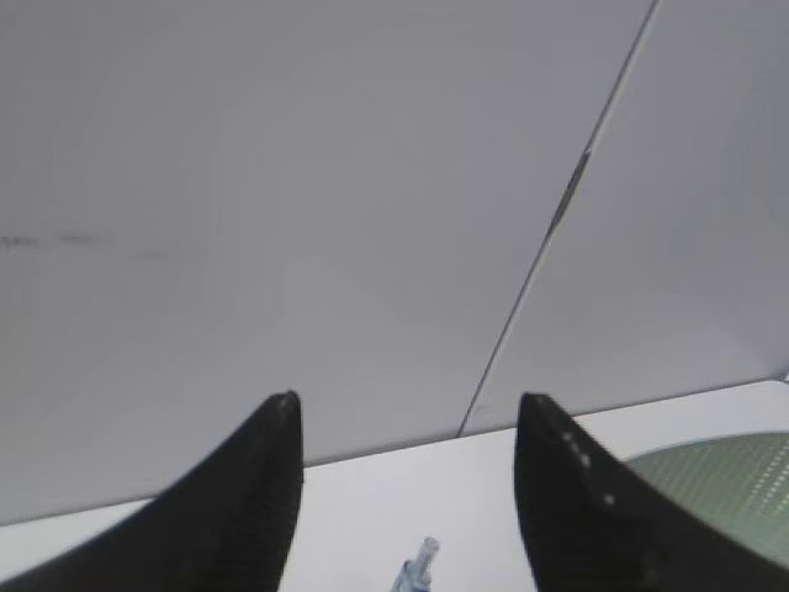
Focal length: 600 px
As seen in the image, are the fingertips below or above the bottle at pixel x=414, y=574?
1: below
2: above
2
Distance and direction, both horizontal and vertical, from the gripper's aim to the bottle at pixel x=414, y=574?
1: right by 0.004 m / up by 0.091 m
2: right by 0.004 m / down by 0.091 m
2
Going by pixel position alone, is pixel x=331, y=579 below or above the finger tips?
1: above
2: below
2
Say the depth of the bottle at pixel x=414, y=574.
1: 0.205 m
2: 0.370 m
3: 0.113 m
1
